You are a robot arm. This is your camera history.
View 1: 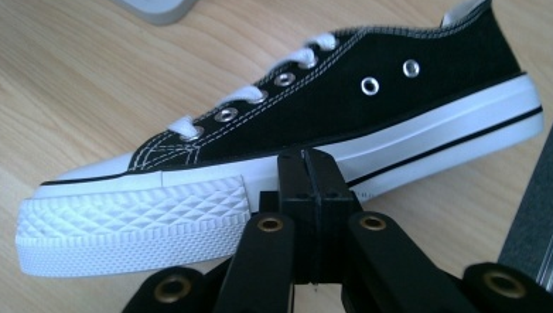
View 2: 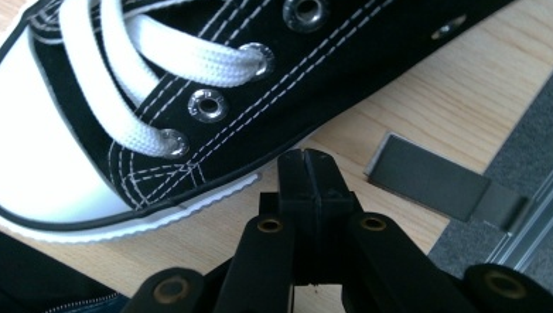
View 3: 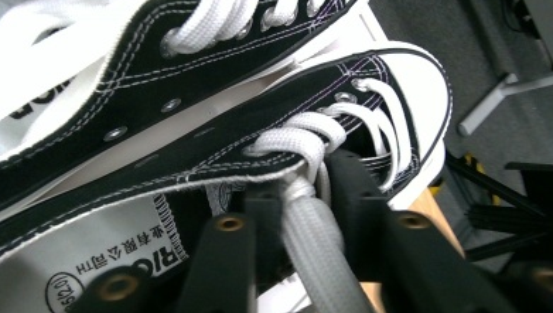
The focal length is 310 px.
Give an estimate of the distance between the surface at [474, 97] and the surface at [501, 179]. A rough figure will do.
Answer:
43cm
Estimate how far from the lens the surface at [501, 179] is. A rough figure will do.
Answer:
153cm
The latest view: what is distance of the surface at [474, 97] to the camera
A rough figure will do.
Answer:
150cm
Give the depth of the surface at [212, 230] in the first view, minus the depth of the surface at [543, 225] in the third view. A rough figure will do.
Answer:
-102cm
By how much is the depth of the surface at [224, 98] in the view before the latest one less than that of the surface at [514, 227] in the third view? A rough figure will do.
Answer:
112cm
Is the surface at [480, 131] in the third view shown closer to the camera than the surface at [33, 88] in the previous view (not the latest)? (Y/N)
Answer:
N
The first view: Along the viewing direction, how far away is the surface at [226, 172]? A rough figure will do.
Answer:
12cm
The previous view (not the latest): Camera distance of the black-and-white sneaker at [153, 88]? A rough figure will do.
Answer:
10cm
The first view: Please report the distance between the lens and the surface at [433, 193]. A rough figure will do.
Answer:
20cm
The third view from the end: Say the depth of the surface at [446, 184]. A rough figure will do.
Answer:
20cm
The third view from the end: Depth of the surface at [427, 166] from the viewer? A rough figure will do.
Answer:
13cm
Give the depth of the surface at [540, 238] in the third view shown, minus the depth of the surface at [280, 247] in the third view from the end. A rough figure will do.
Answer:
107cm
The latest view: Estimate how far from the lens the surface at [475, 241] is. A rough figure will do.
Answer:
139cm
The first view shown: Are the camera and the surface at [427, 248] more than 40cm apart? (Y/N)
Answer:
N
